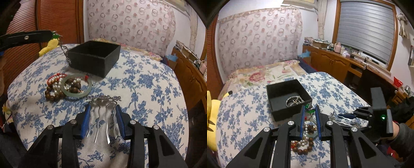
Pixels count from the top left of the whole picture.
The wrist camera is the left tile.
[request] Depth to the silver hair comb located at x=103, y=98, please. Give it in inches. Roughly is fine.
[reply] 6 in
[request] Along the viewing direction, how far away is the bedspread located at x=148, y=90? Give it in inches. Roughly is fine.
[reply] 7 in
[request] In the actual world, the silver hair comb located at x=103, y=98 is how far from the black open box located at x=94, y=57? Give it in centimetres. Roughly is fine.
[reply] 9 cm
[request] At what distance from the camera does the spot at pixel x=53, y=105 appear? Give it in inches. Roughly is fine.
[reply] 6 in
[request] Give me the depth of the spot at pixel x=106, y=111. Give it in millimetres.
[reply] 143 mm
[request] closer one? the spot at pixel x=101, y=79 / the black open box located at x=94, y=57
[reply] the black open box located at x=94, y=57
